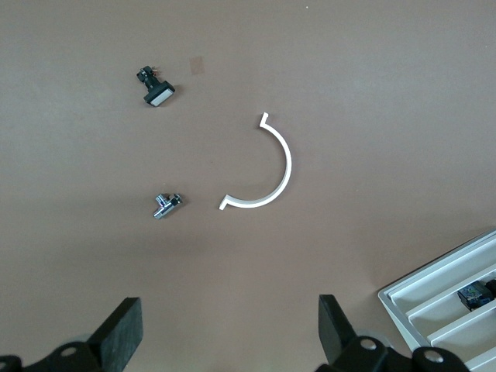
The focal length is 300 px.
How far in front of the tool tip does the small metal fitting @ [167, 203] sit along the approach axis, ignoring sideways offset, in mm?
Around 398 millimetres forward.
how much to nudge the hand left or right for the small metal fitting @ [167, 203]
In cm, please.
For the small metal fitting @ [167, 203]: 14.5 centimetres to the left.
